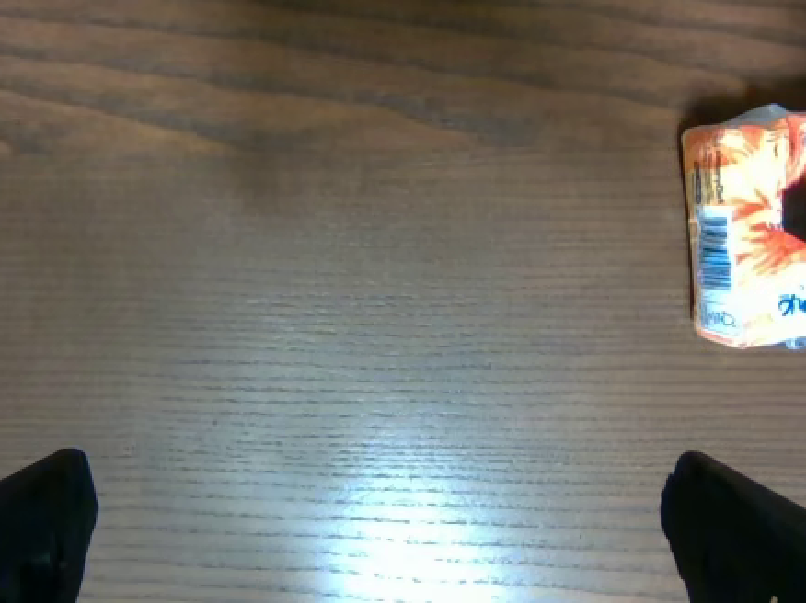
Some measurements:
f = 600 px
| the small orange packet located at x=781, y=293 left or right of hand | Right. |
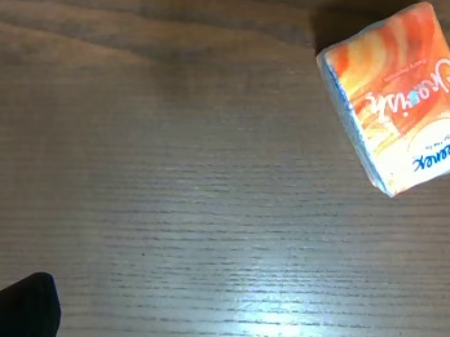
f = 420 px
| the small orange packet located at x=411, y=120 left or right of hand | Right. |
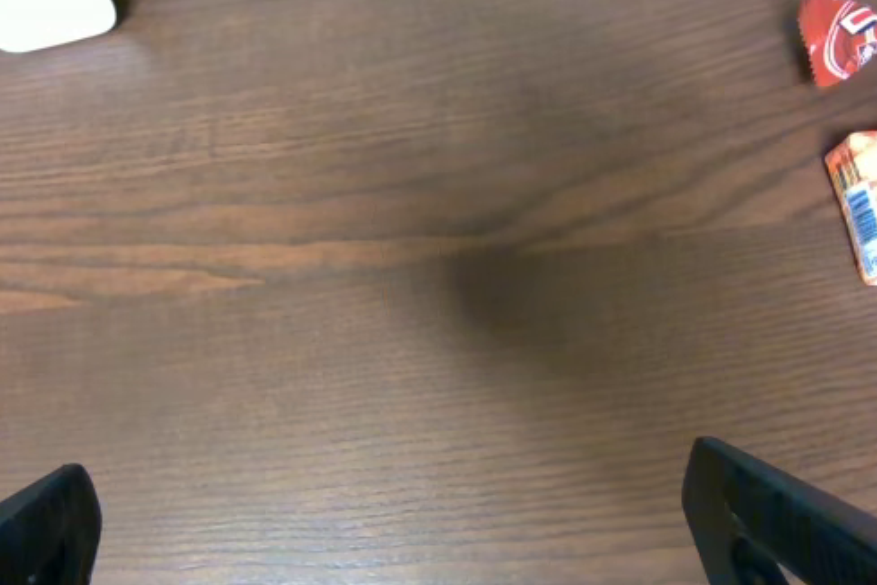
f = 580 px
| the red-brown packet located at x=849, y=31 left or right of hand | Right. |
